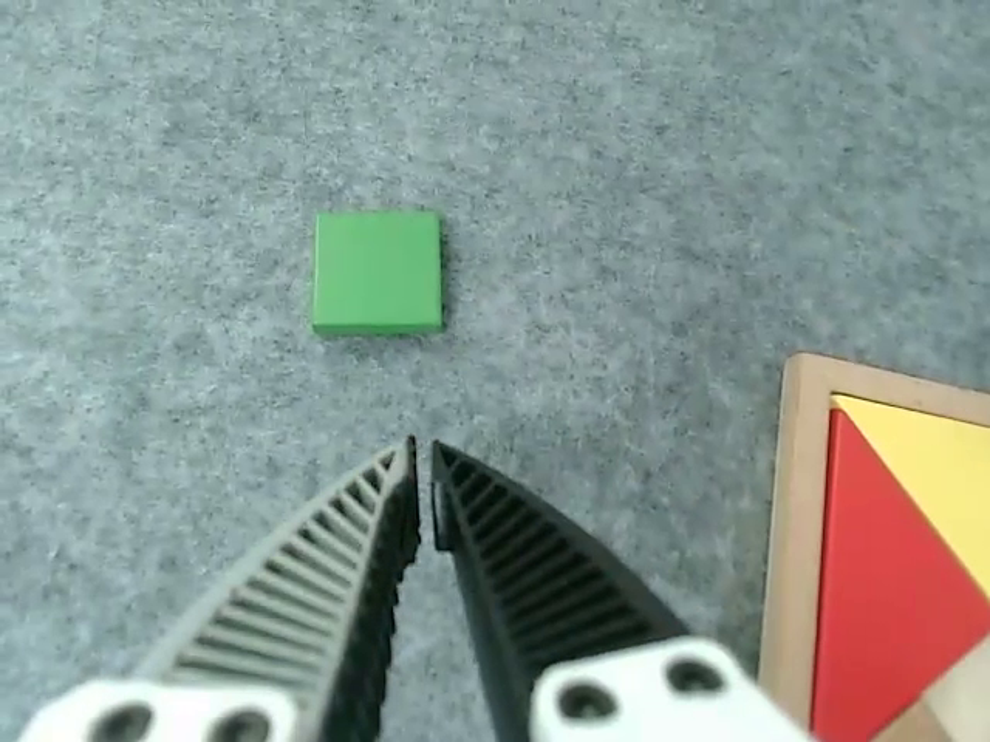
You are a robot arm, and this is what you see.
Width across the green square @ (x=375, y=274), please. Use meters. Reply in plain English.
The width across the green square @ (x=375, y=274) works out to 0.035m.
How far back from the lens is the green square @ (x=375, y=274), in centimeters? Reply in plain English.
In camera coordinates, the green square @ (x=375, y=274) has a depth of 19.1cm.
